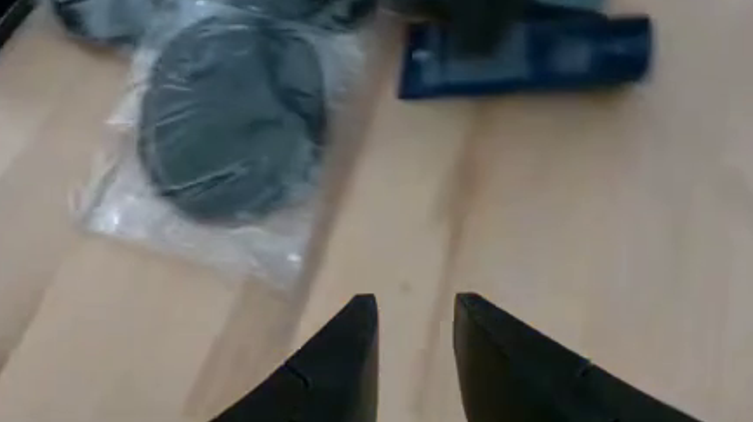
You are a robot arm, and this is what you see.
Along the gripper's forward direction, how far do the fingertips have left to the blue-and-dark tube near <531, 58> (inches)?
5.6
Must the jaws be moved left so they line up with the blue-and-dark tube near <531, 58>? Write 1 for yes and 0 for no.
0
